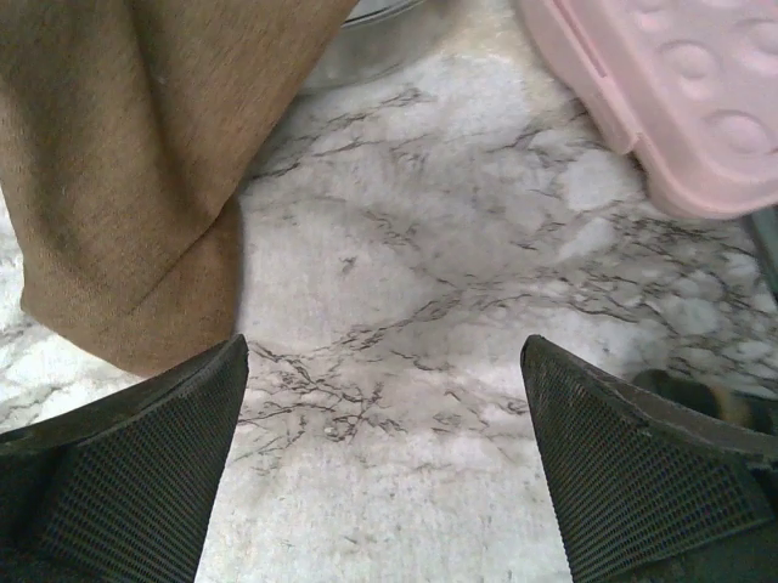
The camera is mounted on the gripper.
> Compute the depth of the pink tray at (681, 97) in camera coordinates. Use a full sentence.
The pink tray at (681, 97) is at a depth of 24.3 centimeters.
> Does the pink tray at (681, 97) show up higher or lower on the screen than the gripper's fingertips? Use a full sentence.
In the picture, the pink tray at (681, 97) appears higher than the gripper's fingertips.
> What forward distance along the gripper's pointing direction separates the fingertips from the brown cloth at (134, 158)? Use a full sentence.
To be level with the brown cloth at (134, 158), the gripper must still advance 9.8 centimeters.
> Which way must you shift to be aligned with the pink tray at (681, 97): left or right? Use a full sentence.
The pink tray at (681, 97) is positioned to the gripper's right.
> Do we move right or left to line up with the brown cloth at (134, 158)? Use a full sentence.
The lateral correction needed for the brown cloth at (134, 158) is to the left.
